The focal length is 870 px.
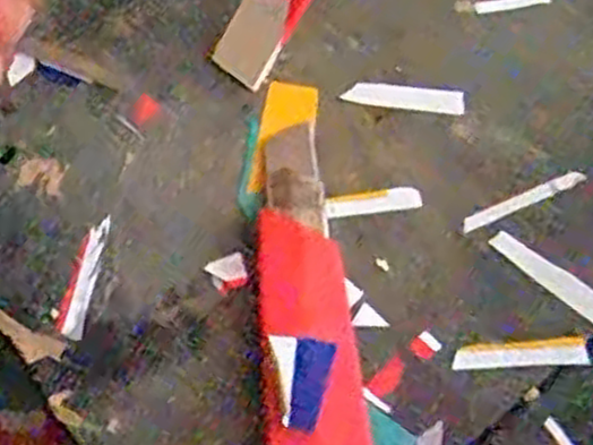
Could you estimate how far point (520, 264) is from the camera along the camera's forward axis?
0.29 m

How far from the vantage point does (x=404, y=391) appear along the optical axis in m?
0.27

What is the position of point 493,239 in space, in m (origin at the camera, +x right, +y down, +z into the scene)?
(0.067, 0.006, 0.297)

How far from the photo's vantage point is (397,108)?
0.32m

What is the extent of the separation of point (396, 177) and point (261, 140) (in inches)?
1.97

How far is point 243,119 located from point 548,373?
0.14 metres

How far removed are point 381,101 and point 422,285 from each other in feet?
0.25

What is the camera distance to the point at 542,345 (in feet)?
0.91

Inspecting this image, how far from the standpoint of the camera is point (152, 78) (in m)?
0.33

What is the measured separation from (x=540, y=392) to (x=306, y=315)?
74mm

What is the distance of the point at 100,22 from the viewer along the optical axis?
0.34 m

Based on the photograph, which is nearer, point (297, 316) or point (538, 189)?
point (297, 316)

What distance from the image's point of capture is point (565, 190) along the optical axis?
12.07 inches

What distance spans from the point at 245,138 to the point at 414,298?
0.09 m

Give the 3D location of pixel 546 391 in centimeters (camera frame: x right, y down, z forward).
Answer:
(7.5, 5.1, 27.0)

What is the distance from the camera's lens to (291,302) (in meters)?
0.27

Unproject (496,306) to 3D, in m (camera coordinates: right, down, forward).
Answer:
(0.065, 0.027, 0.286)

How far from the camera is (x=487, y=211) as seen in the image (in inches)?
11.88

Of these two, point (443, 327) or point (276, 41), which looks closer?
point (443, 327)

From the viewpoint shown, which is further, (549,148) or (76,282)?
(549,148)
